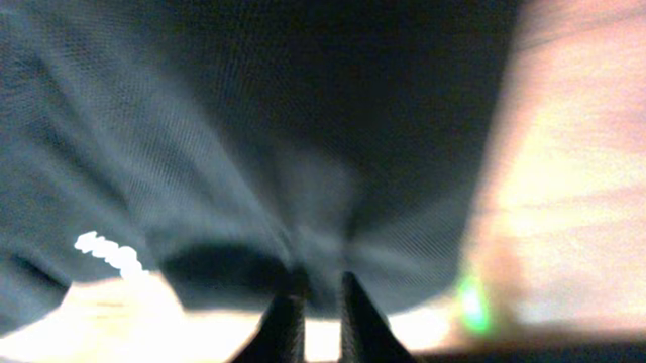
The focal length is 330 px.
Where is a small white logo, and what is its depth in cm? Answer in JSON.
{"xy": [119, 256], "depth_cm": 18.3}
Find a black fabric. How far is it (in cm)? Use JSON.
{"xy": [245, 134], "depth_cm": 11.8}
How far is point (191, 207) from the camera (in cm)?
14.9
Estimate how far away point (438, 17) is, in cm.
8.5
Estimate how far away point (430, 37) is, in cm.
8.8
